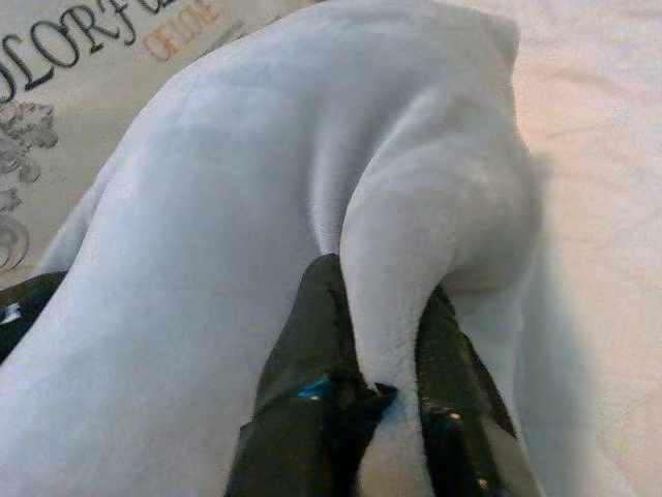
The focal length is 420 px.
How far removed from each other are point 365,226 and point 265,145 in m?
0.049

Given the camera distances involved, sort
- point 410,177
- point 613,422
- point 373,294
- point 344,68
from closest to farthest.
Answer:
point 373,294, point 410,177, point 344,68, point 613,422

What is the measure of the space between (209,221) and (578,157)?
0.332m

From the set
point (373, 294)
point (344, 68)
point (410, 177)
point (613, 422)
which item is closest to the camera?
point (373, 294)

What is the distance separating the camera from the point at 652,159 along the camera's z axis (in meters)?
0.301

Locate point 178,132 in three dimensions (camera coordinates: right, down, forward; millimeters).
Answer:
(-43, -32, 118)

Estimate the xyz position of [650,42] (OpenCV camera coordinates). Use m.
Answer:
(0.307, -0.194, 0.401)

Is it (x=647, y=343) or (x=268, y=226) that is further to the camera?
(x=647, y=343)

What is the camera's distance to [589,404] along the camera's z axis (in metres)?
0.209

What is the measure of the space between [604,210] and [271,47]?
0.852ft

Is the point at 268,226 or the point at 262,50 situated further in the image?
the point at 262,50

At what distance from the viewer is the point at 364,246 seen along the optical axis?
0.238ft

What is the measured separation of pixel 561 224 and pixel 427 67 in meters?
0.217

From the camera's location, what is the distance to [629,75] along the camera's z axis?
1.250 feet

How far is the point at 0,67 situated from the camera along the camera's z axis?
452 mm

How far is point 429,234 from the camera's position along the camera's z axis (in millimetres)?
74

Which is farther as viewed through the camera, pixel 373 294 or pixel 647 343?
pixel 647 343

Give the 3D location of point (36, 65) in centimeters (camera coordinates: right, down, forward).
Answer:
(-33.6, -20.4, 47.5)

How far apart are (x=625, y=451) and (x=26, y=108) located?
596 mm

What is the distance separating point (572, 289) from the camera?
0.256 m

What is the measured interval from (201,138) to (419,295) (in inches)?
3.06

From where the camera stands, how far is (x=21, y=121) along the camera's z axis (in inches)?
17.92

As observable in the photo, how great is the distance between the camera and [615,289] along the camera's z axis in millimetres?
244
